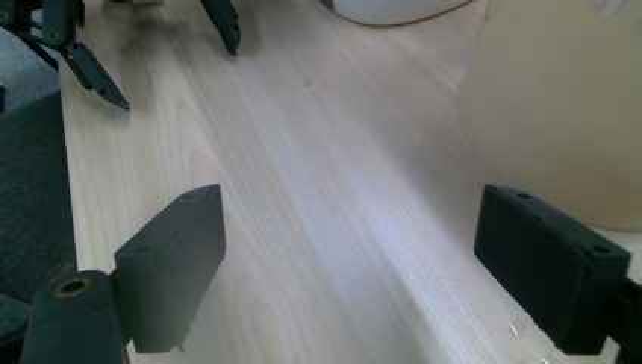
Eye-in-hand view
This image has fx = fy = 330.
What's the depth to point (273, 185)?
17.8 cm

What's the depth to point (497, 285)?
14.7 cm

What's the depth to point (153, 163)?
18.9 cm

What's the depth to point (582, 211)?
15.0 cm

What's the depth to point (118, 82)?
22.3 cm

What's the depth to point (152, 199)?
17.8 cm

